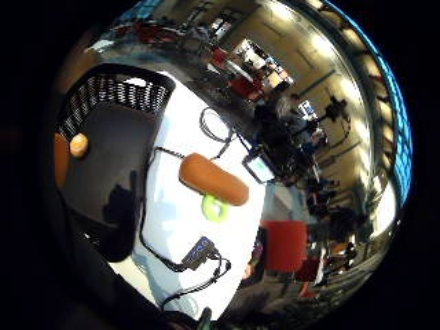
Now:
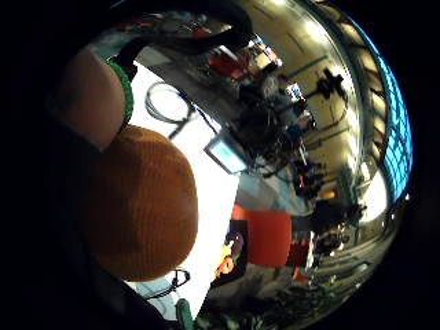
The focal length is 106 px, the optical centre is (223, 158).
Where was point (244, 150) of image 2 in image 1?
[274, 164]
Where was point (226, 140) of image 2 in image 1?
[262, 157]
